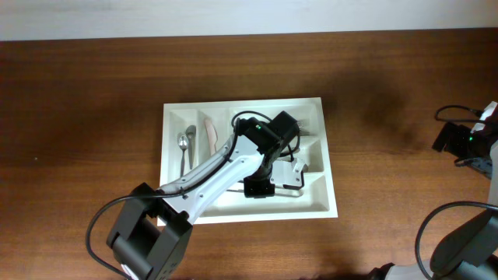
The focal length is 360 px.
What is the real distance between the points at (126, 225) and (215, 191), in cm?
12.4
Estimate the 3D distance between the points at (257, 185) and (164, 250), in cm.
32.4
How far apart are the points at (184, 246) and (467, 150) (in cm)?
58.8
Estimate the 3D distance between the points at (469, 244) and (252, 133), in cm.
33.3
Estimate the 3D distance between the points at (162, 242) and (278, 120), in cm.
32.0
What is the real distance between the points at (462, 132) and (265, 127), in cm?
44.1
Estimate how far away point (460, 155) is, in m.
0.732
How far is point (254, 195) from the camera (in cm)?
72.8
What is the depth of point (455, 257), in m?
0.453
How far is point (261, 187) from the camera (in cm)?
73.5
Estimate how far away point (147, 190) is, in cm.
45.9
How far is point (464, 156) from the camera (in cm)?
72.9
